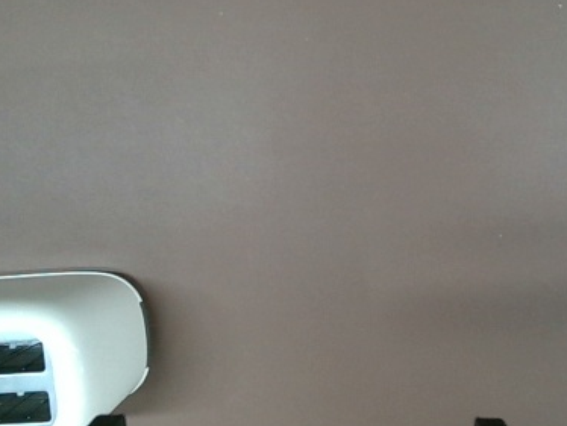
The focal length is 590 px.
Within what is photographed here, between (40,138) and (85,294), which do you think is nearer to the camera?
(85,294)

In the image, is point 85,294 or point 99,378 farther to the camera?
point 85,294

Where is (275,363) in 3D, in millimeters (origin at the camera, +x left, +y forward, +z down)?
(8, 627, 161)

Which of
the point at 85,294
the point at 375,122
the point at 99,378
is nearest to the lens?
the point at 99,378

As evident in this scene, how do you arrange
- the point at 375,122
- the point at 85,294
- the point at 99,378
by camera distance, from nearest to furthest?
1. the point at 99,378
2. the point at 85,294
3. the point at 375,122

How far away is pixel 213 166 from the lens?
623 millimetres

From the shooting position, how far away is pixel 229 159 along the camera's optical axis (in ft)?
2.036

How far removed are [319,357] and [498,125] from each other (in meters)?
0.307

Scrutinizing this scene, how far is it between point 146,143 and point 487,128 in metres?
0.354

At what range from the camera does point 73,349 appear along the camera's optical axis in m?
0.488

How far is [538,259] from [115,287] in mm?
438

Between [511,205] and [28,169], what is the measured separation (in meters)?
0.507

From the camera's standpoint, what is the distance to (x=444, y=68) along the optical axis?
0.594 meters

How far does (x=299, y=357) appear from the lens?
62.4 centimetres

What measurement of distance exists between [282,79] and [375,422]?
1.232ft

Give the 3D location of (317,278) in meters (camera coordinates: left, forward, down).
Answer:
(-0.037, 0.618, 0.069)

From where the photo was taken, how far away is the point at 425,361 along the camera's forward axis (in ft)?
2.005

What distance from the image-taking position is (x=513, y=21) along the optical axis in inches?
23.03

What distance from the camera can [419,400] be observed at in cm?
61.4

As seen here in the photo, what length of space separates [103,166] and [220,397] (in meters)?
0.275

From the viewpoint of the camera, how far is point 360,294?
0.614 meters

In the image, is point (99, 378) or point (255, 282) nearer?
point (99, 378)

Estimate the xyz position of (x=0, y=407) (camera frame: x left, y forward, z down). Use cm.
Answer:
(24.6, 53.0, 17.0)
